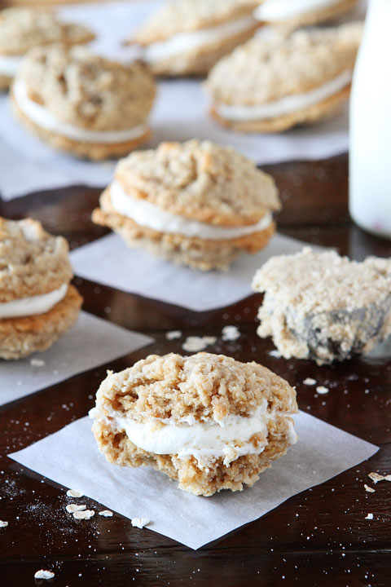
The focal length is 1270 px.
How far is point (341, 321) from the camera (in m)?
0.514
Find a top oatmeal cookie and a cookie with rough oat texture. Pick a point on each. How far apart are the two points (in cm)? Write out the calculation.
Top oatmeal cookie: pixel (194, 388), depth ~ 43.4 cm
Cookie with rough oat texture: pixel (195, 419), depth ~ 43.1 cm
Gap across the image ~ 1.0 cm
Depth gap = 43.4 - 43.1 = 0.3 cm
Distance = sqrt(gap across the image**2 + depth gap**2) = sqrt(1.0**2 + 0.3**2) = 1.0 cm
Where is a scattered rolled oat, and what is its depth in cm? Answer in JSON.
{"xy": [198, 343], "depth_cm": 54.9}
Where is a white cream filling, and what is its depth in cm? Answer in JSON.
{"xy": [199, 435], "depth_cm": 43.3}
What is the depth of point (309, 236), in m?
0.656
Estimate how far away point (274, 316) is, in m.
0.528
